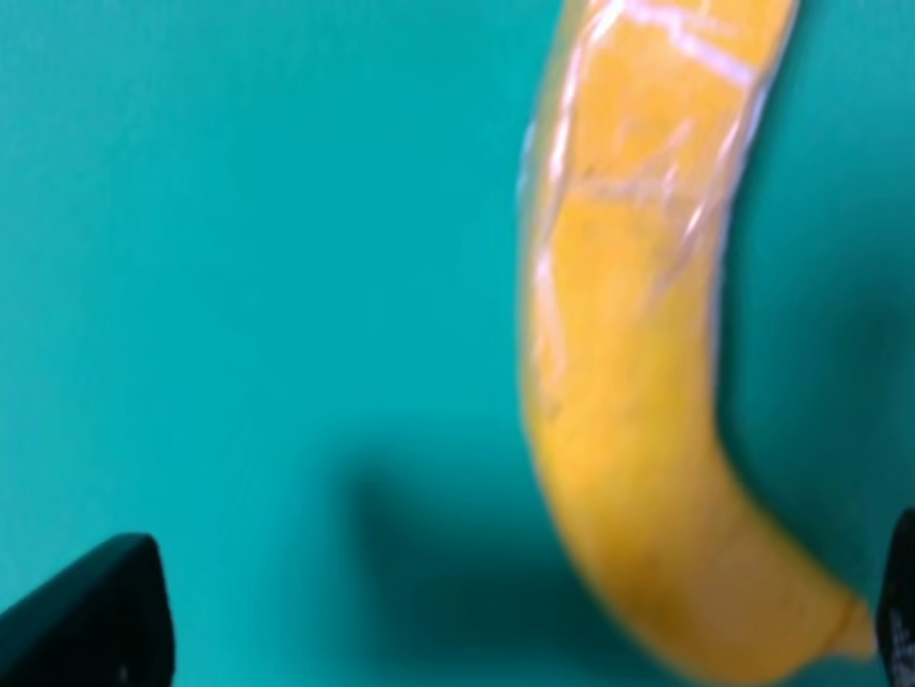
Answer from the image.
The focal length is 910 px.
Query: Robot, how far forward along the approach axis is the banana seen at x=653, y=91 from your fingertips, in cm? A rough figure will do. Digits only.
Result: 5
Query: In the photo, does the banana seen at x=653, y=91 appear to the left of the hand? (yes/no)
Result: No
